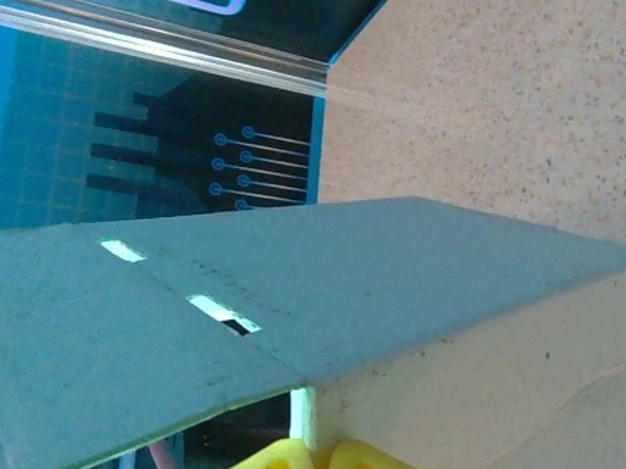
Looking through the camera, point (557, 299) is about 0.135 metres away.
Of point (366, 239) and point (372, 32), the one nearer the lens is point (366, 239).
The depth of point (380, 370) is 0.097 metres.
From the viewpoint of this photo, point (2, 453) is 0.071 metres away.
Point (560, 3) is at a depth of 0.376 metres.
The distance between the lens and point (372, 452) is 0.084 metres.
